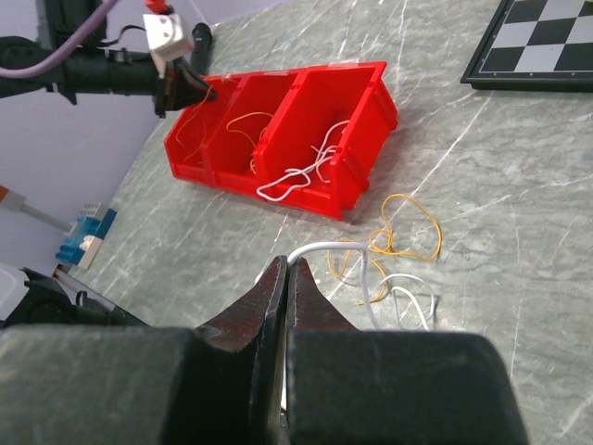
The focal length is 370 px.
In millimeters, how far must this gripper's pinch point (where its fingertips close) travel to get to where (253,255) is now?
343

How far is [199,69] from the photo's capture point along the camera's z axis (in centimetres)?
81.9

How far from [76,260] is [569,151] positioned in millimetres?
792

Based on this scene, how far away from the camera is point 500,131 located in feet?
1.25

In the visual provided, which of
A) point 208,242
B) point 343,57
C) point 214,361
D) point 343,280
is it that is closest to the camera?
point 214,361

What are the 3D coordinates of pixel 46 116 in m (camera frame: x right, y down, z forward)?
(-0.512, -0.208, 0.716)

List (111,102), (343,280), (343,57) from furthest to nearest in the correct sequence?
1. (111,102)
2. (343,57)
3. (343,280)

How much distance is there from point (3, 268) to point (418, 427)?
1.913 ft

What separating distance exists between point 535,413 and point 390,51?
18.68 inches

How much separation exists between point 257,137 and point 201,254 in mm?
203

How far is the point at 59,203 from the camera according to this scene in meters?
0.75

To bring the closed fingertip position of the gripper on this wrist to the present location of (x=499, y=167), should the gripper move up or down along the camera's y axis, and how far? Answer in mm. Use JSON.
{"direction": "up", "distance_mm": 72}

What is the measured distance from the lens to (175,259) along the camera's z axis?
0.57 metres

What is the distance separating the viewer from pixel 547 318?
28.5 centimetres

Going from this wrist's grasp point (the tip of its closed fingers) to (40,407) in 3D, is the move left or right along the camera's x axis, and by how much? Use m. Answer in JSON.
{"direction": "left", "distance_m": 0.016}

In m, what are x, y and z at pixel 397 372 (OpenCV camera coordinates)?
(0.008, 0.013, 0.031)

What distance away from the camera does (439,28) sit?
0.50m

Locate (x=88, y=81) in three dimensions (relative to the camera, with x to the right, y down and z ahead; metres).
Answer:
(-0.271, -0.176, 0.454)

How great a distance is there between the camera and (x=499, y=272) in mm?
319

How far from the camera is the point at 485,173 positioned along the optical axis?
36.7 centimetres

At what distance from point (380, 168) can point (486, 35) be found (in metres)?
0.20

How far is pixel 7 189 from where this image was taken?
0.63m

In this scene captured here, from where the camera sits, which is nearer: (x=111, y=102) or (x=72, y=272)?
(x=72, y=272)

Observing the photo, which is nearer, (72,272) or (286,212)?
(286,212)

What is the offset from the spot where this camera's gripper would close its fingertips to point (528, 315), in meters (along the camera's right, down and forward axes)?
(0.187, 0.058, 0.143)

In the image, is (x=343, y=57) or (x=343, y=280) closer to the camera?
(x=343, y=280)

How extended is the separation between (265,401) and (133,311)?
58.0 centimetres
